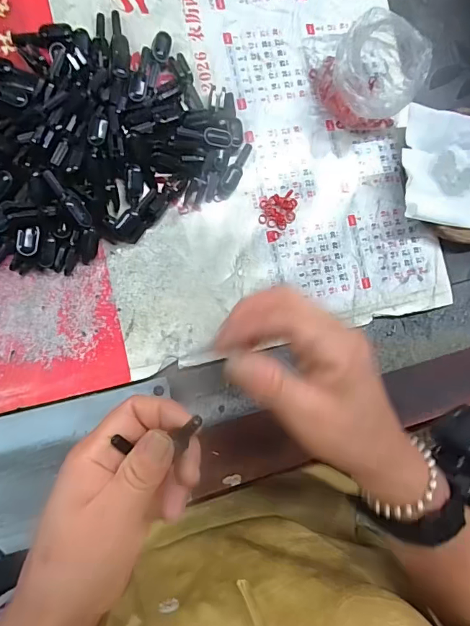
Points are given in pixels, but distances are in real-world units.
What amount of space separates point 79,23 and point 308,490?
0.418 m

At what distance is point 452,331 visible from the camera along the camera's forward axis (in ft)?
1.185

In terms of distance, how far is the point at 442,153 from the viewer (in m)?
0.352

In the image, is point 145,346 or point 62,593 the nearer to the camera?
point 62,593

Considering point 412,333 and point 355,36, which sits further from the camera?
point 412,333

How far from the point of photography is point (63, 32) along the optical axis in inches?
11.51

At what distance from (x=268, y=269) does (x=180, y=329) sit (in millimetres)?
84

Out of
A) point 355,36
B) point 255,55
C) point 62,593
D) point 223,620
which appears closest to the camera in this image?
point 62,593

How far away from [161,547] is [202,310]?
6.73 inches

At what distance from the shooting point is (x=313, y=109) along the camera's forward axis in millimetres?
340

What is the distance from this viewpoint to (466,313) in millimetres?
364

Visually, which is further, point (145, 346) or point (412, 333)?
point (412, 333)

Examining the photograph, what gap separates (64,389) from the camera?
29.9 cm

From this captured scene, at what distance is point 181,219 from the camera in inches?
12.55

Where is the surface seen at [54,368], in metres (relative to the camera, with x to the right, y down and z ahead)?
(-0.132, 0.040, 0.300)

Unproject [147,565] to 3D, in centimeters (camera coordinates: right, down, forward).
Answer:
(-5.8, 16.7, 27.6)

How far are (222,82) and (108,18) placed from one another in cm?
9.6

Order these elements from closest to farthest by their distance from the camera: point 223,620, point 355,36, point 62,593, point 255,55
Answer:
point 62,593 < point 223,620 < point 355,36 < point 255,55

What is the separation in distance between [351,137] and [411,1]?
5.43 inches

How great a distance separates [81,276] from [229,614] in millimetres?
237

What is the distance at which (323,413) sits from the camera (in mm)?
221

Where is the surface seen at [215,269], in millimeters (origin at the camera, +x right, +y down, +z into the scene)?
(-15, -35, 322)

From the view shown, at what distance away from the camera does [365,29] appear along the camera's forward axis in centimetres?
30.0
